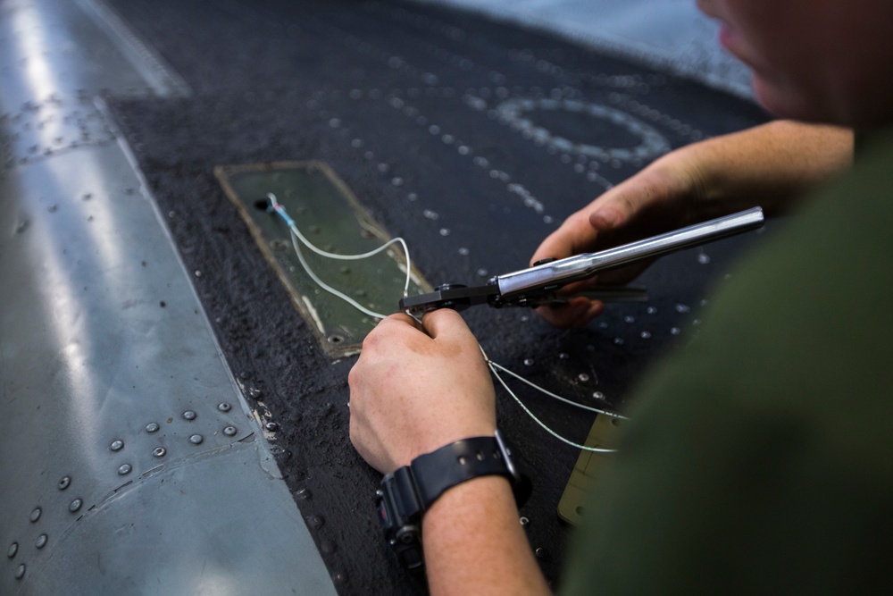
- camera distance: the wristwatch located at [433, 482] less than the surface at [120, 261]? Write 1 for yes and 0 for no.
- 1
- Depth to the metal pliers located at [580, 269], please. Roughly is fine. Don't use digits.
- four hundred ninety-five millimetres
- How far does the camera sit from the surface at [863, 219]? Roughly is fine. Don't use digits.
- two hundred eighty-seven millimetres
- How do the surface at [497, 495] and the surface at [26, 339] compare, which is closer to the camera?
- the surface at [497, 495]
